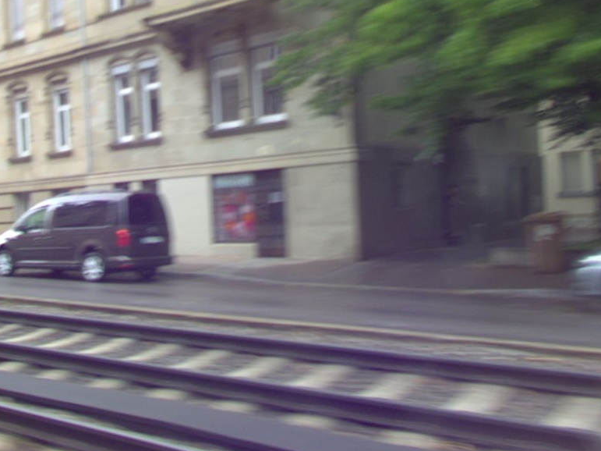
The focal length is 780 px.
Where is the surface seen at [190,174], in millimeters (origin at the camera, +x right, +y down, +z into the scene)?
(-2819, -1278, 19723)

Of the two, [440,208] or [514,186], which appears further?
[514,186]

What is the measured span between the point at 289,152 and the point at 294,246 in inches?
83.5

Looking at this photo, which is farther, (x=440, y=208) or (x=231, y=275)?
(x=440, y=208)

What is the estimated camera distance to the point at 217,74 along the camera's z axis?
1963 cm

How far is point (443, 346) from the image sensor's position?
7.48 meters

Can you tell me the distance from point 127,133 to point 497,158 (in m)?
11.3

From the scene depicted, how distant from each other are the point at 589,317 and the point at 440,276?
4942 mm

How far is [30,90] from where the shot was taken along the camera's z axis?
75.7 ft

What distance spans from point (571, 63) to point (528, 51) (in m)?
0.74

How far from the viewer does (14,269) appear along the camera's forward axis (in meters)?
16.7

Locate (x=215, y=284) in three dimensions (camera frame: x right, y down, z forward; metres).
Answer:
(-1.74, 1.16, 15.85)

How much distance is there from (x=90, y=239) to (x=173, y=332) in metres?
7.65

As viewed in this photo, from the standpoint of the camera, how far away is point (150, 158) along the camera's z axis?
20.5 meters

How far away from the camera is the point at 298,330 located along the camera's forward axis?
27.1 feet

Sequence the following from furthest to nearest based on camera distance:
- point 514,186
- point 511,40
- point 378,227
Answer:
1. point 514,186
2. point 378,227
3. point 511,40

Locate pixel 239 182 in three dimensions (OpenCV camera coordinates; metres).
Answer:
(-1.50, -1.02, 19.10)

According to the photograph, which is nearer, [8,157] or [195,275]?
[195,275]

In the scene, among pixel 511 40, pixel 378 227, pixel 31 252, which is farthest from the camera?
pixel 378 227

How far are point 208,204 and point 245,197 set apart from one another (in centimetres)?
99

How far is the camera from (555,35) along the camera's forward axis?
10.6 m

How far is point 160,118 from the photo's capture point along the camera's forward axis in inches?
927

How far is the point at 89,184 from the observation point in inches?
854
